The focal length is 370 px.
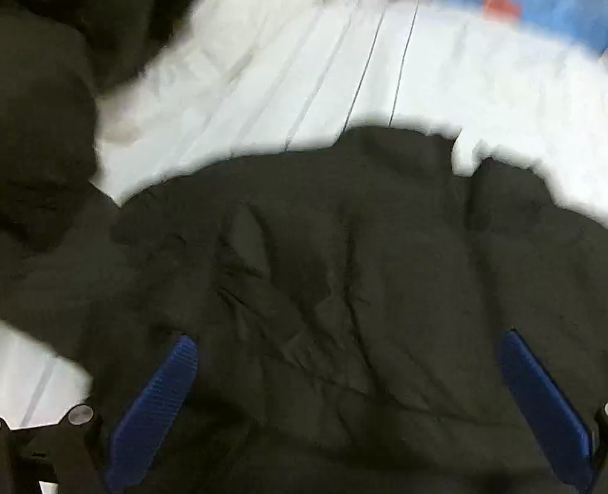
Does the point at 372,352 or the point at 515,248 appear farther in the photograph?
the point at 515,248

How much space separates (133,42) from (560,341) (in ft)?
1.39

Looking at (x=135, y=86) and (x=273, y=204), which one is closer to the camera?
(x=273, y=204)

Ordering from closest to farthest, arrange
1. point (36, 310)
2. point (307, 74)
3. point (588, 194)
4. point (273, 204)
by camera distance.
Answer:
point (36, 310)
point (273, 204)
point (588, 194)
point (307, 74)

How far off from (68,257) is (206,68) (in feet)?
1.18

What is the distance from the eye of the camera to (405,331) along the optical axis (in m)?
0.22

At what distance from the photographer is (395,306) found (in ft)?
0.77

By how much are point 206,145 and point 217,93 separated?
9.9cm

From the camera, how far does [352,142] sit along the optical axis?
0.33 meters

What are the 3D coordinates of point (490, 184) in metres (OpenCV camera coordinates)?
(0.180, -0.060, 0.326)

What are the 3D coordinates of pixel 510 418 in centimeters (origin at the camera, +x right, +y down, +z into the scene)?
(12.3, 10.8, 18.5)

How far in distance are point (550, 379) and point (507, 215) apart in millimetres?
275

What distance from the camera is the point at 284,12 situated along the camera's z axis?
20.10 inches

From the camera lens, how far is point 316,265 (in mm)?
254

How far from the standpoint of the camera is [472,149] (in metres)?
0.40

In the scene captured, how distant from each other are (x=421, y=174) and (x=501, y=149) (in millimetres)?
175

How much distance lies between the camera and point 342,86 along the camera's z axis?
0.46 metres

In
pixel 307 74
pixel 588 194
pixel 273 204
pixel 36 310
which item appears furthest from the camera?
pixel 307 74

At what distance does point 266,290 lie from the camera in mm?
233

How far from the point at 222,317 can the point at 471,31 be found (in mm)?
657

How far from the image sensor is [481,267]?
27.5cm

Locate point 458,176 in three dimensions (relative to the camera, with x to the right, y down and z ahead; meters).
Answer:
(0.160, -0.073, 0.357)

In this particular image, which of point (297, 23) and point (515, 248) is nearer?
point (515, 248)
